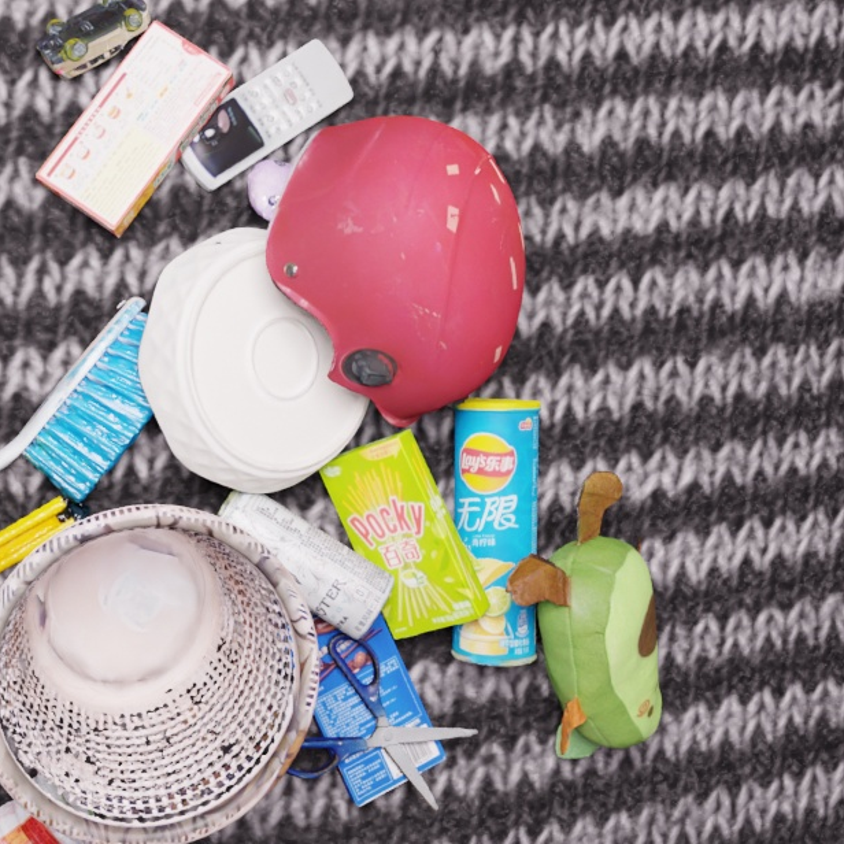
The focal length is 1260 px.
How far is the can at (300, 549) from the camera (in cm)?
98.4
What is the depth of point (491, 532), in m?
0.989
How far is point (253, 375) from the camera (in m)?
0.938
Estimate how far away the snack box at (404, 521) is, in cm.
100.0
